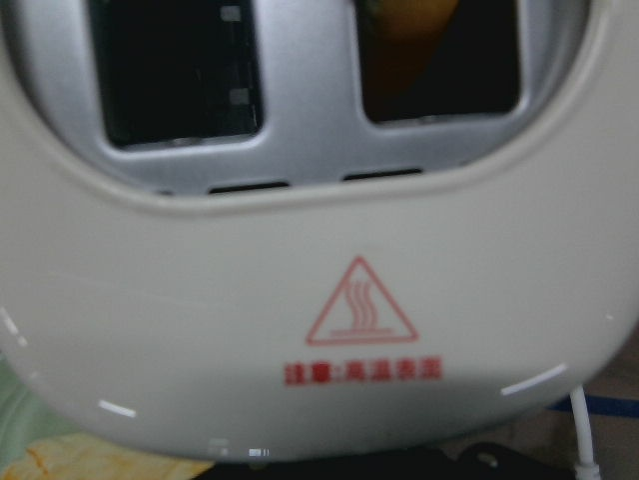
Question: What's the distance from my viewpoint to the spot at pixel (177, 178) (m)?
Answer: 0.075

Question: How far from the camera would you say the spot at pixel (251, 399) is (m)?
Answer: 0.076

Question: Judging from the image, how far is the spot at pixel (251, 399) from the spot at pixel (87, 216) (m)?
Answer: 0.039

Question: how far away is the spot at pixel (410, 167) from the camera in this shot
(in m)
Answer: 0.075

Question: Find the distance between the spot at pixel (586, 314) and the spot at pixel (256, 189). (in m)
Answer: 0.059

